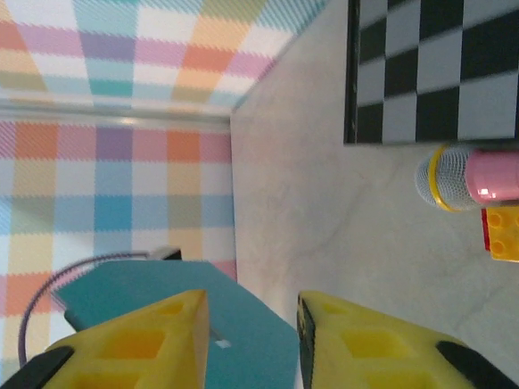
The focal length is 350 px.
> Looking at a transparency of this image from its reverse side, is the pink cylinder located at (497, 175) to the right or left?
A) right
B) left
B
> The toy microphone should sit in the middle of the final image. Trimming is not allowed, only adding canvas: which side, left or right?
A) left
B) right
B
